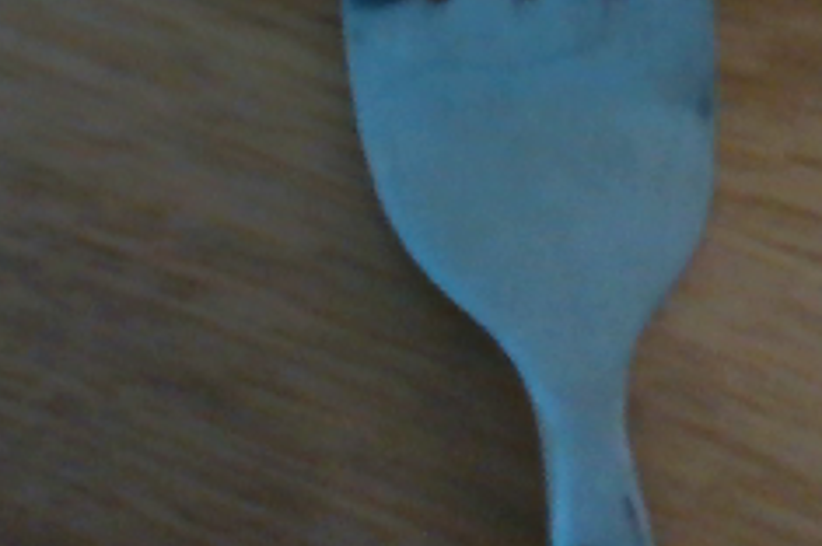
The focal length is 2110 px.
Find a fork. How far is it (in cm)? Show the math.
Pixel: (533, 120)
Edges: (358, 127), (711, 127)
Size in the image = 711 - 358 = 353 px
True size ≈ 2.6 cm
Distance from the camera = focal length × true size / size in the image = 2110 × 2.6 / 353 = 15.5 cm
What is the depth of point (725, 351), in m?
0.16
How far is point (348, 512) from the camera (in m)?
0.15
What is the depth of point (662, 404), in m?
0.16
